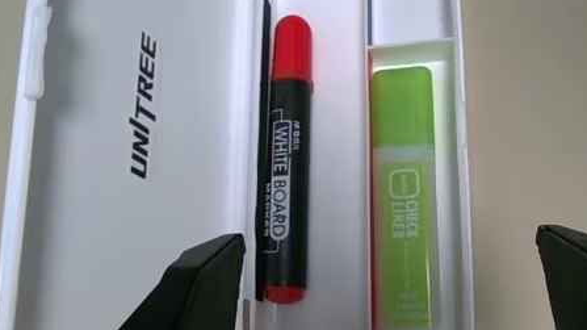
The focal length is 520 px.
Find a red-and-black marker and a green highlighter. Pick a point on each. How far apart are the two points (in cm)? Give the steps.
Red-and-black marker: pixel (289, 122), depth ≈ 21.4 cm
Green highlighter: pixel (402, 90), depth ≈ 21.4 cm
Difference across the image ≈ 4.9 cm
Depth difference = 21.4 - 21.4 = 0.0 cm
Total distance = sqrt(difference across the image^2 + depth difference^2) = sqrt(4.9^2 + 0.0^2) = 4.9 cm
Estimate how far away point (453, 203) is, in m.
0.210
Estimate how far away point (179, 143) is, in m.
0.195
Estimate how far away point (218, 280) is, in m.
0.105
